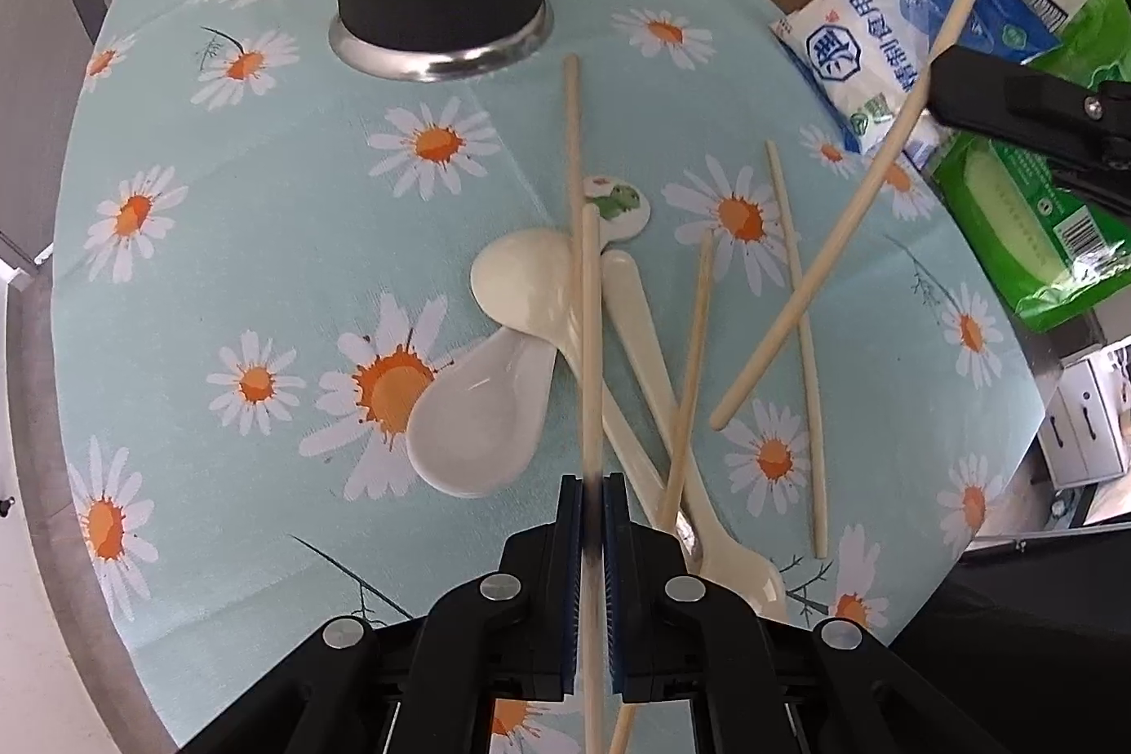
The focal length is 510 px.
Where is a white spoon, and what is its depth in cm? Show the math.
Position in the image: (477, 421)
Edges: (424, 393), (541, 432)
Size in the image = √((541 - 424)² + (432 - 393)²) = 123 px
Physical size ≈ 3.6 cm
Depth = focal length · physical size / size in the image = 510 · 3.6 / 123 = 14.9 cm
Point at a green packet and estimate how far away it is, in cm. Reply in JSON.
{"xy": [1008, 203], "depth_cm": 22.1}
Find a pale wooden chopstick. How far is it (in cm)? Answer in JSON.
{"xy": [772, 152], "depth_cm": 22.8}
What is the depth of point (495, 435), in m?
0.14
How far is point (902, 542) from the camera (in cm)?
18.0
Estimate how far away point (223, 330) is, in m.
0.15
